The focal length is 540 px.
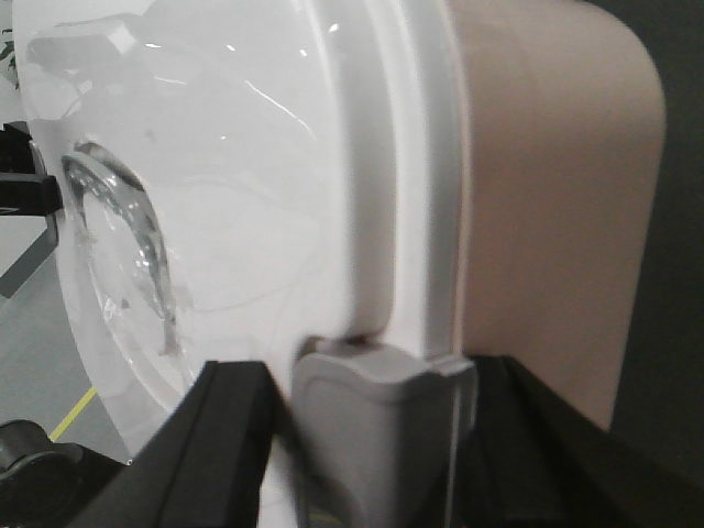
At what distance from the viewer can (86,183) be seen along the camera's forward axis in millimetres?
198

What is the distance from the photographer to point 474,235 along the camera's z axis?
0.091m

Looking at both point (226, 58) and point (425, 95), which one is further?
point (226, 58)

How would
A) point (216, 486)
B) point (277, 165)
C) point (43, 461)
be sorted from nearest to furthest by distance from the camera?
point (216, 486) < point (277, 165) < point (43, 461)

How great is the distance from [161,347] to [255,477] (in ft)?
0.375

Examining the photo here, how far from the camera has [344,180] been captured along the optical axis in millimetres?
86

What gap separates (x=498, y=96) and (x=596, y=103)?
27 mm

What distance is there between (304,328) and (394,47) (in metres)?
0.051

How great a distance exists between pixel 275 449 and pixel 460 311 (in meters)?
0.051

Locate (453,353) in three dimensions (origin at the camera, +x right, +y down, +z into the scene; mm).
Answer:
(18, 19, 95)

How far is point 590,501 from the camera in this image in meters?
0.070

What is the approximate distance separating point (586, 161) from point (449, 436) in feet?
0.185

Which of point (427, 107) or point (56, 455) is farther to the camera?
point (56, 455)

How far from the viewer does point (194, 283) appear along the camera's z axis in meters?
0.137

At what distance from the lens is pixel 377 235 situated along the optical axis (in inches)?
3.54

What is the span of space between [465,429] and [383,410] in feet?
0.053

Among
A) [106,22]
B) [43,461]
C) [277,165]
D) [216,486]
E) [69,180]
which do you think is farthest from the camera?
[43,461]

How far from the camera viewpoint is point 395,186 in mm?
88

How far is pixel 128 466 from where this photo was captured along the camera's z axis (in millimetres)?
77

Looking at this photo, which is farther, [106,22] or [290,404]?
[106,22]

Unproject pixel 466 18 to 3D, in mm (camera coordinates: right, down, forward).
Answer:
(18, -36, 87)

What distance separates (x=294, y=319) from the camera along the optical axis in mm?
104

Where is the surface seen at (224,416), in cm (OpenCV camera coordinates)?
(-2.0, 2.7, 8.8)
